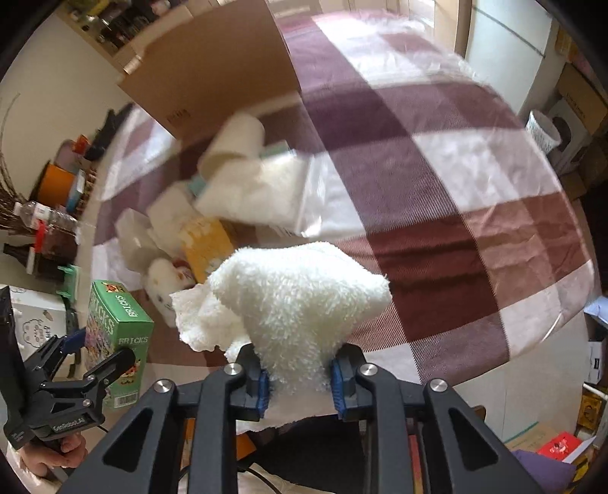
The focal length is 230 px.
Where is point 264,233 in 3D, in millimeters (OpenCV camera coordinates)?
(-36, -25, 224)

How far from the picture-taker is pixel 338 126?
0.777 ft

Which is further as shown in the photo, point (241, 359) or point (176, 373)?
point (176, 373)

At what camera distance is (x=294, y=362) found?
89mm

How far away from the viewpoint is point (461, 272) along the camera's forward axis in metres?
0.174

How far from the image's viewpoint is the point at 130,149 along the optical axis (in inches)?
13.84

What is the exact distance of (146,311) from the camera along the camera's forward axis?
0.248 m

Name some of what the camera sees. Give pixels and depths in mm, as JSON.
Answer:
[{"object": "fluffy white terry towel", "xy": [289, 296], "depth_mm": 91}]

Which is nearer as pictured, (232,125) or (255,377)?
(255,377)

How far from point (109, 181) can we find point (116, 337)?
40.6 centimetres

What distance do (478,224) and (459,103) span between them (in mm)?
182

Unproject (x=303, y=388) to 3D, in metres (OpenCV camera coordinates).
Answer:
(0.001, 0.056, 0.090)

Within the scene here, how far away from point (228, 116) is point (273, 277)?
29.5 cm

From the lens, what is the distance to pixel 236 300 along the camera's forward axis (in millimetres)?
95

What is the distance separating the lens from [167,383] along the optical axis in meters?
0.067

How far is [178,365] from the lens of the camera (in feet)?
0.723

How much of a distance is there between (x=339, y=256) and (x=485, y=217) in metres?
0.183

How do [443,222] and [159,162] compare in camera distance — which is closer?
[443,222]
